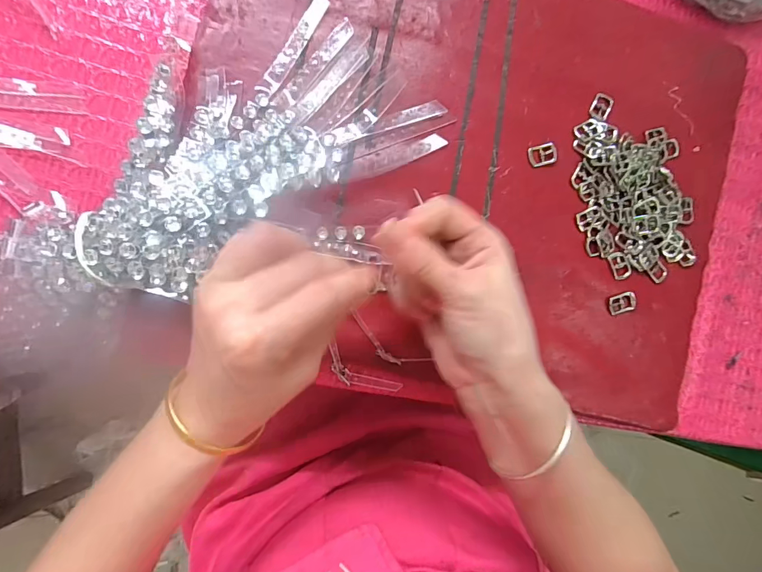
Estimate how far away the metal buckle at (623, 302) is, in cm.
30.6
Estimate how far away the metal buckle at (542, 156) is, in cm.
29.9
